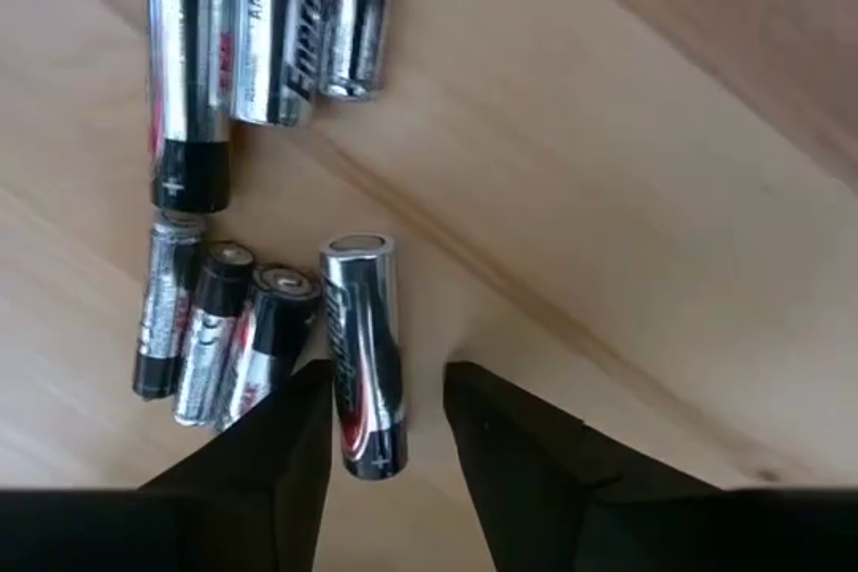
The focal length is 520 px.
Input: Which side of the thin dark battery located at column 178, row 229 do I nudge, left or right, so it ends up farther from the middle of the image?
Options: right | left
Output: right
Input: Which side of the thin dark battery located at column 178, row 229 do I put my fingers on to slide it farther from the gripper, left or right, in the camera view?
Options: right | left
Output: right
